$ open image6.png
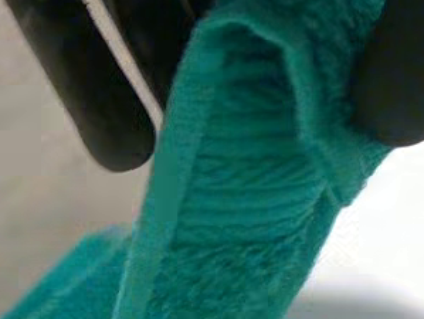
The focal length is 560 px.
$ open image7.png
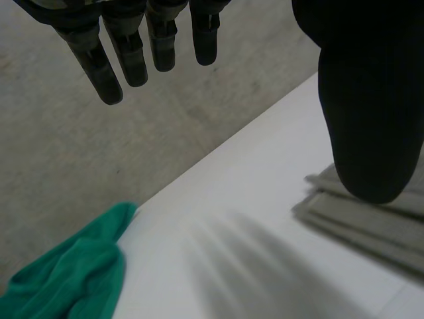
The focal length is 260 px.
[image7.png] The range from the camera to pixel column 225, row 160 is 562 millimeters.
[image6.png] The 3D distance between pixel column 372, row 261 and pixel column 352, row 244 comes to 23 millimeters.
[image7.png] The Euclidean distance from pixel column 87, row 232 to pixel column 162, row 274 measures 268 millimeters.
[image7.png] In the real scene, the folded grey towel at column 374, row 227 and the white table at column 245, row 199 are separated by 179 millimeters, point to point.
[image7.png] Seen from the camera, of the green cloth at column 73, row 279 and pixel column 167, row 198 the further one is pixel column 167, row 198.
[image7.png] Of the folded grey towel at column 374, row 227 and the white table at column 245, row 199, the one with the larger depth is the white table.
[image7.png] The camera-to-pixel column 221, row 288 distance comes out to 251 millimeters.
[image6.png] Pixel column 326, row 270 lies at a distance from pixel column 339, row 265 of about 8 millimeters.
